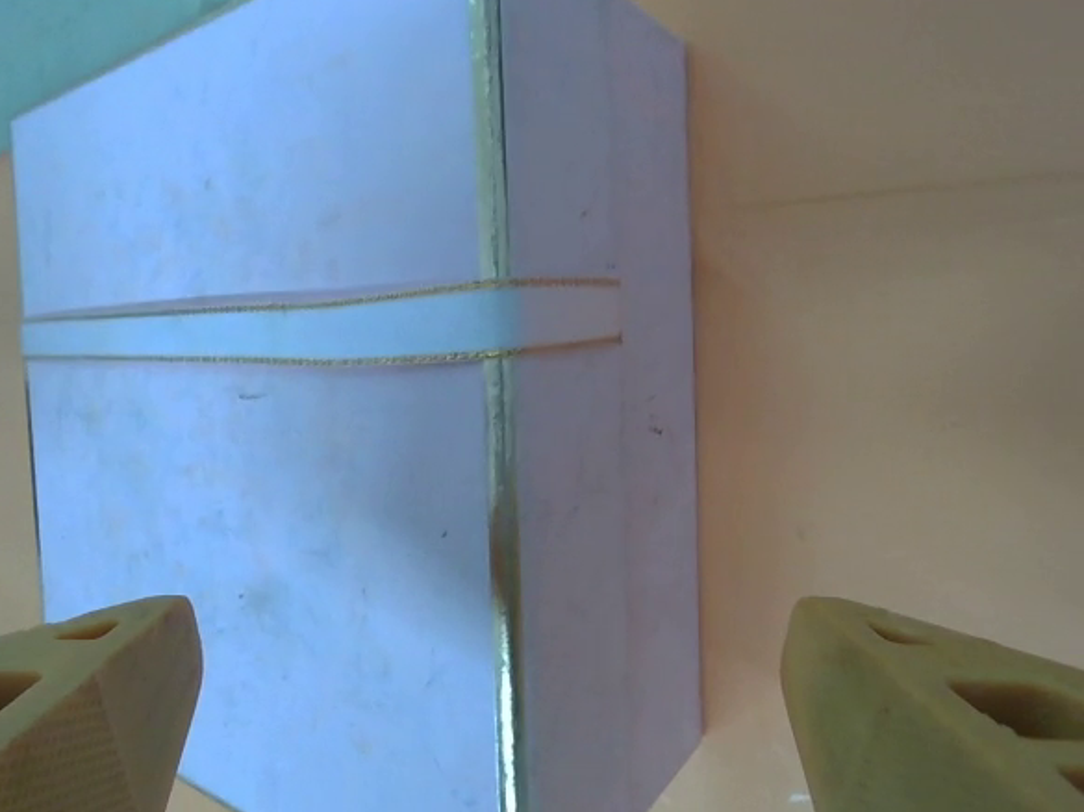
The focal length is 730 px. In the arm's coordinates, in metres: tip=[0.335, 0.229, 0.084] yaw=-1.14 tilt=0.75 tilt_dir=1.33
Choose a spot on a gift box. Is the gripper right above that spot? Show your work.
Gift box: at (352, 243)
Going straight down, the gripper lands at: (518, 618)
Offset right in the image ~ -0.025 m
Offset up in the image ~ 0.052 m
Image right, in the arm's axes = (cos(yaw), sin(yaw)) = (cos(-1.14), sin(-1.14)) = (0.418, -0.909)
Image up, in the arm's axes = (-sin(yaw), cos(yaw)) = (0.909, 0.418)
Move = offset right * image right + offset up * image up = -0.025 * (0.418, -0.909) + 0.052 * (0.909, 0.418) = (0.037, 0.044) m
New position = tip + move = (0.335, 0.229) + (0.037, 0.044) = (0.372, 0.273) m
Distance to move = sqrt(0.037**2 + 0.044**2) = 0.057 m
Lined up (within 0.02 m)? 0.057 >= 0.02, so no
